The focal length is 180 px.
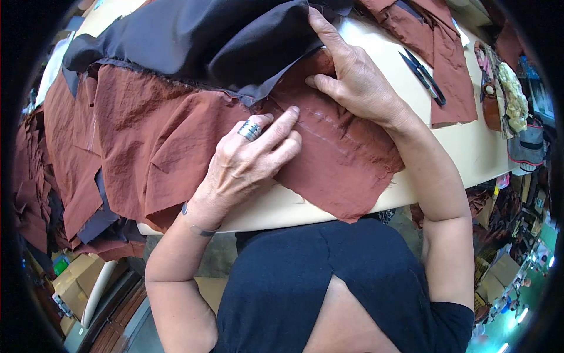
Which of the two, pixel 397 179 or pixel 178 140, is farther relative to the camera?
pixel 397 179

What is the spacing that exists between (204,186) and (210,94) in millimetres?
102

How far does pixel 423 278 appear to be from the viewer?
0.154 metres

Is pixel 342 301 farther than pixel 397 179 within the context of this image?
No

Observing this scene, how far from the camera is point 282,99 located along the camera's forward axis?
19.3 cm

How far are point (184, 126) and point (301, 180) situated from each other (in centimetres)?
15.3

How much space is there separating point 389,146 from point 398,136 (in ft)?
0.150

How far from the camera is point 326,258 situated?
181 millimetres

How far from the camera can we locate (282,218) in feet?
0.784

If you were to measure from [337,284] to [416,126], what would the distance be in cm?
18.5

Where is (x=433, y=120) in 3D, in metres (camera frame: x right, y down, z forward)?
(0.211, -0.094, 0.185)

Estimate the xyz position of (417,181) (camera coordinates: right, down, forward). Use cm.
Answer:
(15.6, -0.5, 17.8)

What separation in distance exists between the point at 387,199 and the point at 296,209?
130mm

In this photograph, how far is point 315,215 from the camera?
234 mm

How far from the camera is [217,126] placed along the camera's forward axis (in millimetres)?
190

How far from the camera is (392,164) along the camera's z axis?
20.7 centimetres

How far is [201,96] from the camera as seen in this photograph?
16.9 cm

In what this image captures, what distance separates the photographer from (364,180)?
21.7cm

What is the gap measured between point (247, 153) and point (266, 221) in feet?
0.379

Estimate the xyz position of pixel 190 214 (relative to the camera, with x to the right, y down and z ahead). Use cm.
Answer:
(-10.9, 3.2, 17.8)
